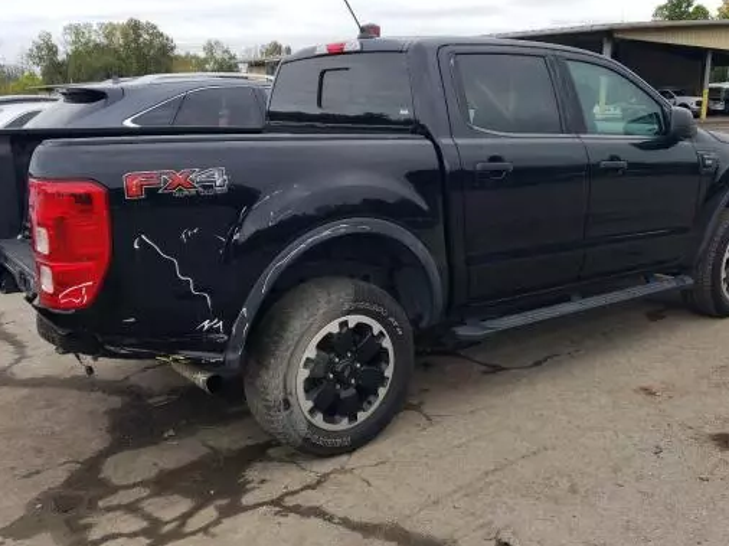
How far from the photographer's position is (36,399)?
4372mm

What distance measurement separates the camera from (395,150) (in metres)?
3.62

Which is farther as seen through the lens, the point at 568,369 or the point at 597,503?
the point at 568,369

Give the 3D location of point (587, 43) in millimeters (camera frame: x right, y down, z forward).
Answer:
(11608, -11947, 39767)

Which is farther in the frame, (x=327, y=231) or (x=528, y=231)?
(x=528, y=231)

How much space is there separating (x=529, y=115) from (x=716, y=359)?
194 cm

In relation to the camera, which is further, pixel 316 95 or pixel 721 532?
pixel 316 95

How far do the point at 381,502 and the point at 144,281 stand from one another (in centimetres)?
130

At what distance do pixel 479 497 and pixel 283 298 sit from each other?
46.9 inches

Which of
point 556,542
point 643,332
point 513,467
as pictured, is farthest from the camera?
point 643,332

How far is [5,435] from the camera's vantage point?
3936 mm

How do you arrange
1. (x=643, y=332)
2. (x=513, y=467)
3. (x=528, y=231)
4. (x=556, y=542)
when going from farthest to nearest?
(x=643, y=332)
(x=528, y=231)
(x=513, y=467)
(x=556, y=542)

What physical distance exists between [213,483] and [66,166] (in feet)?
4.86

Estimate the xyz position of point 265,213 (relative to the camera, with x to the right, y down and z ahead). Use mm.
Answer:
(-408, -245, 3212)

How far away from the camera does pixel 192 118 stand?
743 centimetres

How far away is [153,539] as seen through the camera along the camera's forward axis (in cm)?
298

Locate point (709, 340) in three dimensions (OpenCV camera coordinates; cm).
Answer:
(228, 45, 507)

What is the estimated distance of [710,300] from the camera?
537cm

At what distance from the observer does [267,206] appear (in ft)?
10.5

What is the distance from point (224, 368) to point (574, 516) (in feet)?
5.00

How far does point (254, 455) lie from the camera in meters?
3.67

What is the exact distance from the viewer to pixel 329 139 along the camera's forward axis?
3455 mm

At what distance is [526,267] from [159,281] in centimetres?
201
